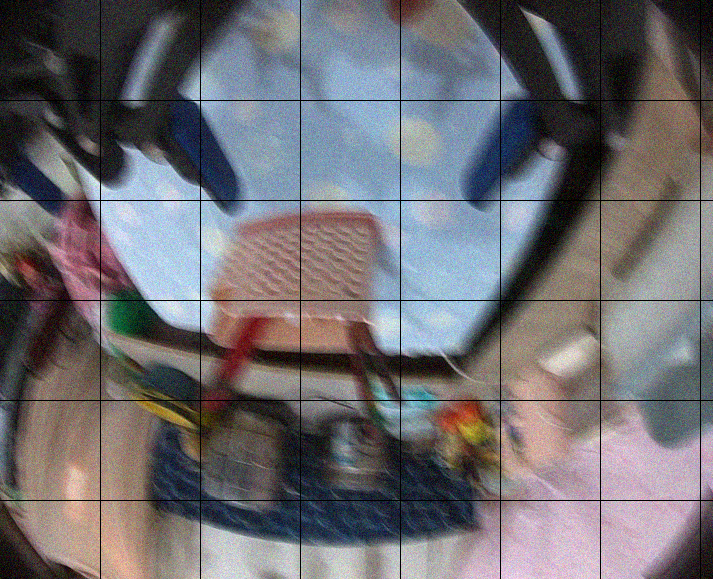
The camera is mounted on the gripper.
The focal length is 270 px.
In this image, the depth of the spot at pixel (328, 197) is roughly 30 cm.
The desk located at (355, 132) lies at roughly 24 cm from the camera.
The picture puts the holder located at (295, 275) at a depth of 25 cm.
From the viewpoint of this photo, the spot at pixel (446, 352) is 56 cm away.
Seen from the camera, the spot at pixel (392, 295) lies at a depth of 42 cm.
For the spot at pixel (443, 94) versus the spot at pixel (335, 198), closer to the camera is the spot at pixel (443, 94).
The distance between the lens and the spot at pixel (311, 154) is 26 cm.
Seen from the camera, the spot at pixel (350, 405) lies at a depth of 77 cm.
